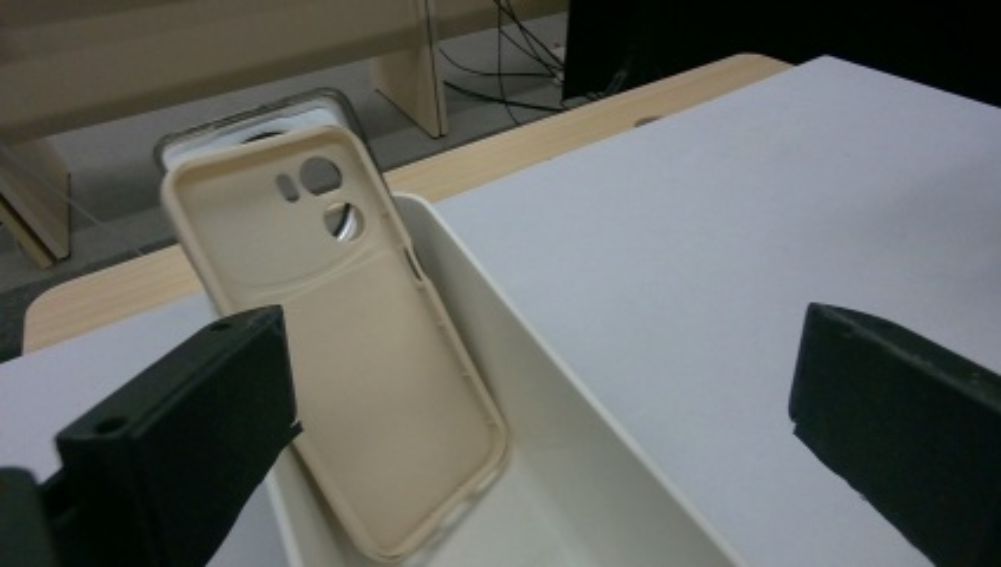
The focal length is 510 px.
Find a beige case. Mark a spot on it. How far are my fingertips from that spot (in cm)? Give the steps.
Where the fingertips would meet: pixel (543, 317), depth ~ 11.4 cm
Beige case: pixel (293, 237), depth ~ 20.6 cm
Forward = object depth - fingertip depth = 20.6 - 11.4 = 9.2 cm
Right of the fingertips ~ -9.3 cm
Down from the fingertips ~ -2.6 cm
Distance = sqrt(forward**2 + right**2 + down**2) = sqrt(9.2**2 + (-9.3)**2 + (-2.6)**2) = 13.3 cm
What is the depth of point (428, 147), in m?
1.768
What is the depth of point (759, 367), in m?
0.280
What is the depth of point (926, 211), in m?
0.375
